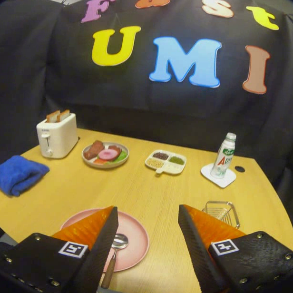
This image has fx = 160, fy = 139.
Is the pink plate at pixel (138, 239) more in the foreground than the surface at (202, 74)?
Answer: yes
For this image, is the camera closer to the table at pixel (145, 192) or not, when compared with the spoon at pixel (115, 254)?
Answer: no
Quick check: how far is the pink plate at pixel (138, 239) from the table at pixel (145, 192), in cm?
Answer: I get 18.9 cm.
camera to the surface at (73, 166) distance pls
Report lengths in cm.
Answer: Its depth is about 53.1 cm.
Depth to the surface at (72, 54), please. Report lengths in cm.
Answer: Estimated at 72.6 cm.
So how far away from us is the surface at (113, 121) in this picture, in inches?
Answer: 35.2 in from the camera.
